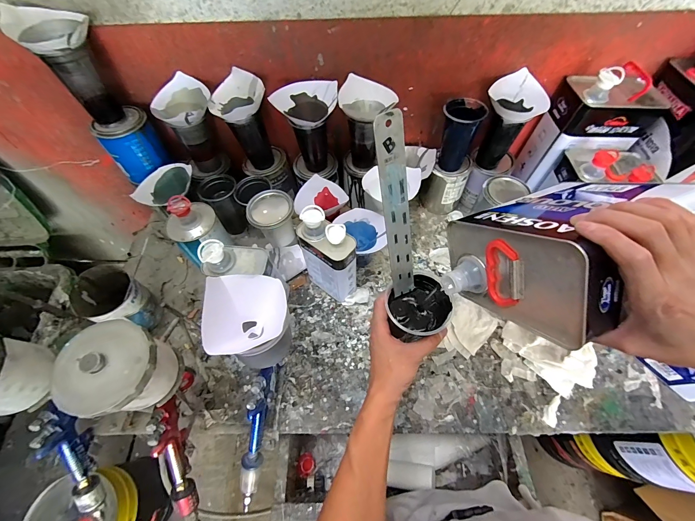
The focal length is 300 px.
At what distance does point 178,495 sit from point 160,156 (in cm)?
66.1

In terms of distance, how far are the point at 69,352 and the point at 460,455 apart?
2.391 feet

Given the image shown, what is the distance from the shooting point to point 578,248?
0.24m

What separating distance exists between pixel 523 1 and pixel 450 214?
432mm

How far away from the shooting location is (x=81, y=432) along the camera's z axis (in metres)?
0.50

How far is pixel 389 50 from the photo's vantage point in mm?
580

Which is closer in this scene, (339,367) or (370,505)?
(370,505)

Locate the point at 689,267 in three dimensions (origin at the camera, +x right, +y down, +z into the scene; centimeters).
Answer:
(26.3, 0.5, 23.0)

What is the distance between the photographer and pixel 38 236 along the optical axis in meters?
0.94

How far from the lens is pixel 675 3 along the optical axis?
0.53 meters

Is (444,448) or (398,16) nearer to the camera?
(398,16)

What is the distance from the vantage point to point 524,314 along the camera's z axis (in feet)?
1.02

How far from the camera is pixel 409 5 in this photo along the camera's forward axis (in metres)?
0.52

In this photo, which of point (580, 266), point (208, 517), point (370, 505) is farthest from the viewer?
point (208, 517)

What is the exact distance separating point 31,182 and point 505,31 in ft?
4.06

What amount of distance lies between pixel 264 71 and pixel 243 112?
11.0 centimetres

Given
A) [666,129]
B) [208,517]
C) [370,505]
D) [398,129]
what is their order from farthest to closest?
[208,517], [666,129], [370,505], [398,129]

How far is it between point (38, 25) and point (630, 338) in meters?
0.90

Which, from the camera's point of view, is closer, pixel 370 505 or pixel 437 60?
pixel 370 505

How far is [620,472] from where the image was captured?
0.89 m

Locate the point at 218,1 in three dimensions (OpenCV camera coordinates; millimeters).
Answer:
(-217, -438, 506)

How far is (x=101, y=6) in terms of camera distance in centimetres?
50.3

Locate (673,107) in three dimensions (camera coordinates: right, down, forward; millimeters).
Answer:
(627, -295, 576)
